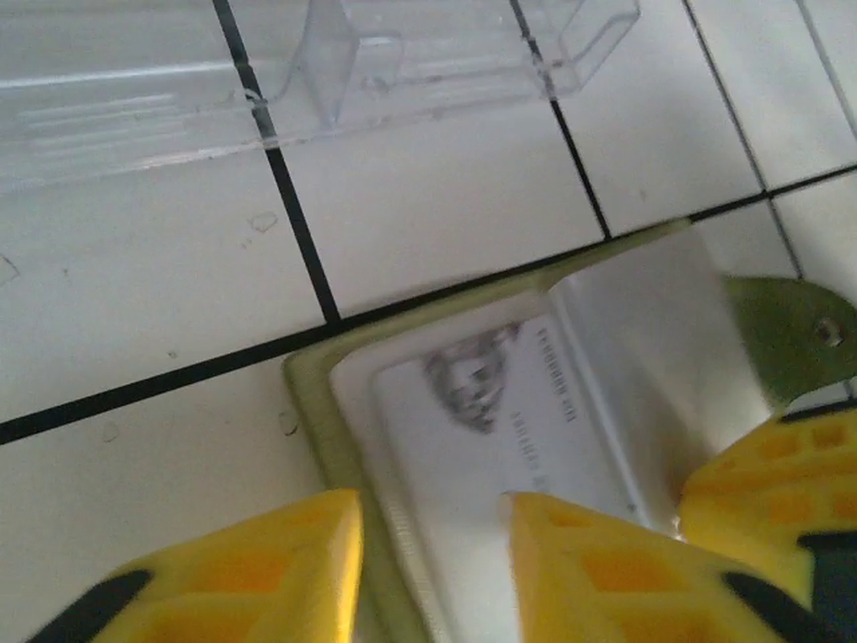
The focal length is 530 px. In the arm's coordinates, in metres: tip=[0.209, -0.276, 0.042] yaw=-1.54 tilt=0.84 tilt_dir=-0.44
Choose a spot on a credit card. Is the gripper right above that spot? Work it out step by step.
Credit card: pixel (482, 442)
Spot straight below the gripper: (381, 508)
Error right in the image ≈ 0.023 m
Error up in the image ≈ 0.014 m
Image right, in the arm's axes = (cos(yaw), sin(yaw)) = (cos(-1.54), sin(-1.54)) = (0.031, -1.000)
Image up, in the arm's axes = (-sin(yaw), cos(yaw)) = (1.000, 0.031)
Move = error right · image right + error up · image up = 0.023 · (0.031, -1.000) + 0.014 · (1.000, 0.031) = (0.015, -0.023) m
New position = tip + move = (0.209, -0.276) + (0.015, -0.023) = (0.224, -0.299) m
Distance to move = √(0.015² + (-0.023)²) = 0.027 m
Lined up (within 0.02 m)? 0.027 ≥ 0.02, so no
